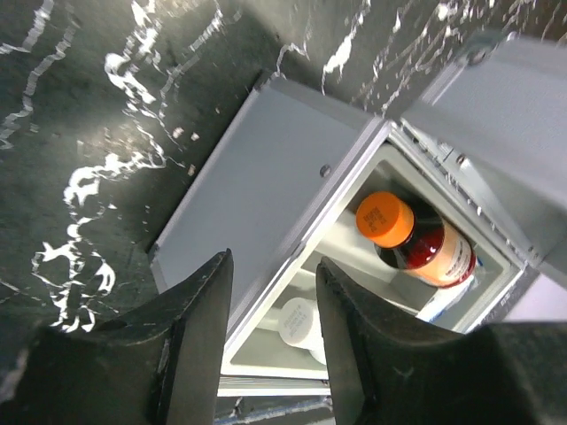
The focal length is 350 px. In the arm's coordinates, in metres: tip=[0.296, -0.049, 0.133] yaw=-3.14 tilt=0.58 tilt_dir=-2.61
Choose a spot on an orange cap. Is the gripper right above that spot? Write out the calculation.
Orange cap: at (384, 217)
Spot straight below the gripper: (271, 257)
Error right in the picture ≈ 0.074 m
Error up in the picture ≈ -0.008 m, ignoring height (the point only appears above the landing spot because of the viewpoint)
Picture right, in the arm's axes = (cos(yaw), sin(yaw)) = (cos(-3.14), sin(-3.14)) = (-1.000, -0.002)
Picture up, in the arm's axes = (-sin(yaw), cos(yaw)) = (0.002, -1.000)
Move = error right * picture right + error up * picture up = 0.074 * (-1.000, -0.002) + (-0.008) * (0.002, -1.000) = (-0.074, 0.008) m
Target = tip + move = (0.296, -0.049) + (-0.074, 0.008) = (0.222, -0.041) m
Length of the move = sqrt((-0.074)^2 + 0.008^2) = 0.074 m
Lined up (within 0.02 m)? 0.074 >= 0.02, so no
